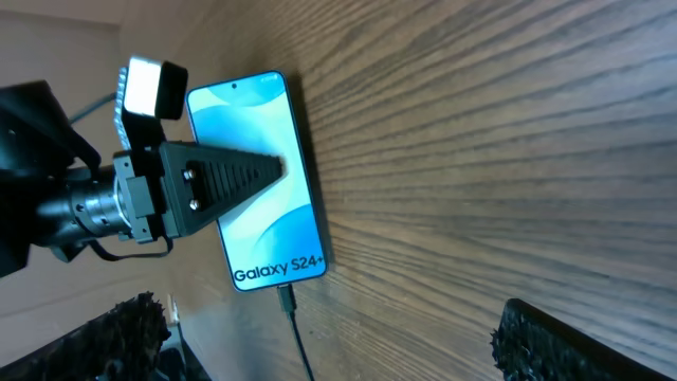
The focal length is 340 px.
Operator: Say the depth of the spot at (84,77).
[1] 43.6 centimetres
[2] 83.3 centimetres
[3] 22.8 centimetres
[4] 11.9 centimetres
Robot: [2]
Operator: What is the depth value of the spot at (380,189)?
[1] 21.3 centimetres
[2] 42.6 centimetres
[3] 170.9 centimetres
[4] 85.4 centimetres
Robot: [1]
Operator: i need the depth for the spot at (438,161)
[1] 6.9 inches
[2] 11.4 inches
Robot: [1]
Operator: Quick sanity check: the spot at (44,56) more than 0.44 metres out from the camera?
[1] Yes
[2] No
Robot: [1]
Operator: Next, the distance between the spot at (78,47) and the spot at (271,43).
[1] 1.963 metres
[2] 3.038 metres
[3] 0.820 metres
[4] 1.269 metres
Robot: [3]
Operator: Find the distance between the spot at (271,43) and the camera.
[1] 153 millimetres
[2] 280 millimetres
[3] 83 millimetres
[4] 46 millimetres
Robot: [2]
